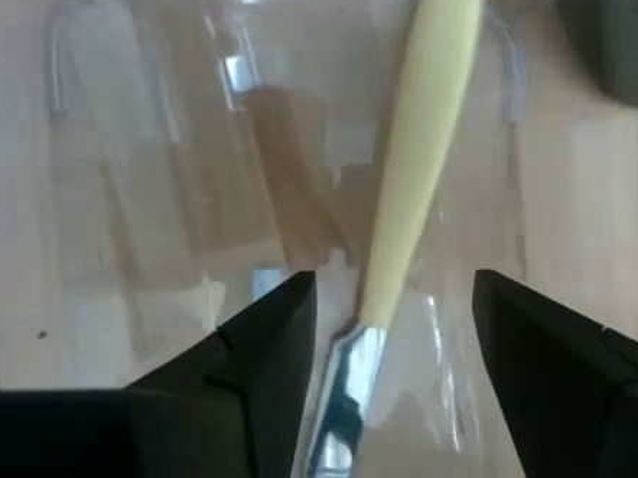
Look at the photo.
Q1. Please say distance from gripper finger tip until the yellow-handled utensil at pixel [406, 175]. [cm]
A1. 4.6 cm.

